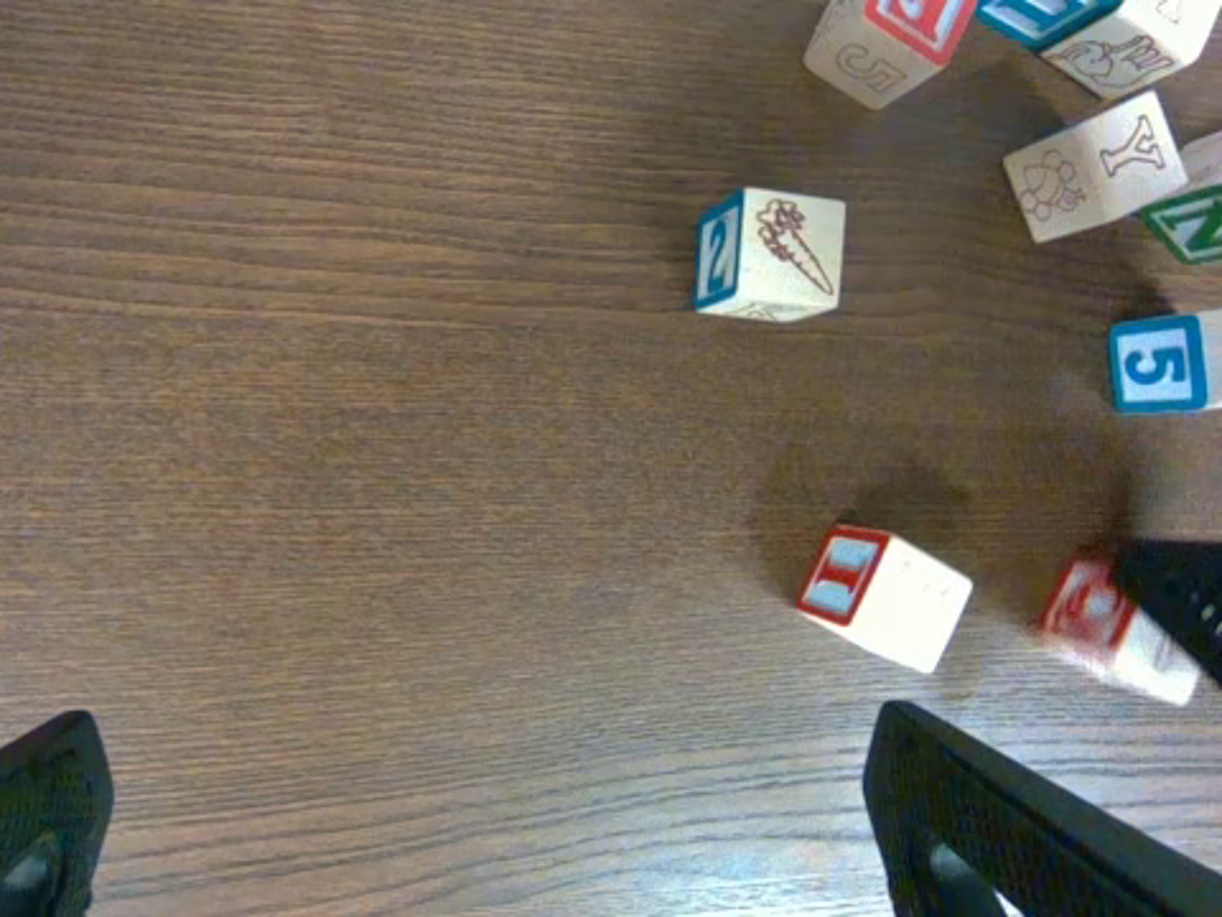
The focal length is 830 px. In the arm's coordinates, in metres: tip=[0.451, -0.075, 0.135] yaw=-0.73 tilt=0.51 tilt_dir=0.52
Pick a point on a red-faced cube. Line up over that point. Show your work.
Red-faced cube: pixel (1098, 632)
Where the gripper would land: (403, 589)
Error right in the picture ≈ 0.213 m
Error up in the picture ≈ -0.015 m
Picture right, in the arm's axes = (cos(yaw), sin(yaw)) = (cos(-0.73), sin(-0.73)) = (0.745, -0.667)
Picture up, in the arm's axes = (-sin(yaw), cos(yaw)) = (0.667, 0.745)
Move = error right × picture right + error up × picture up = 0.213 × (0.745, -0.667) + (-0.015) × (0.667, 0.745) = (0.149, -0.153) m
New position = tip + move = (0.451, -0.075) + (0.149, -0.153) = (0.600, -0.228) m
Distance to move = √(0.149² + (-0.153)²) = 0.214 m
Lined up already (within 0.02 m)? 0.214 ≥ 0.02, so no
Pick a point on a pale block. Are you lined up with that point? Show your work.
Pale block: pixel (1098, 169)
Where the gripper would land: (403, 589)
Error right in the picture ≈ 0.202 m
Error up in the picture ≈ 0.124 m
Picture right, in the arm's axes = (cos(yaw), sin(yaw)) = (cos(-0.73), sin(-0.73)) = (0.745, -0.667)
Picture up, in the arm's axes = (-sin(yaw), cos(yaw)) = (0.667, 0.745)
Move = error right × picture right + error up × picture up = 0.202 × (0.745, -0.667) + 0.124 × (0.667, 0.745) = (0.233, -0.042) m
New position = tip + move = (0.451, -0.075) + (0.233, -0.042) = (0.684, -0.117) m
Distance to move = √(0.233² + (-0.042)²) = 0.237 m
Lined up (within 0.02 m)? 0.237 ≥ 0.02, so no
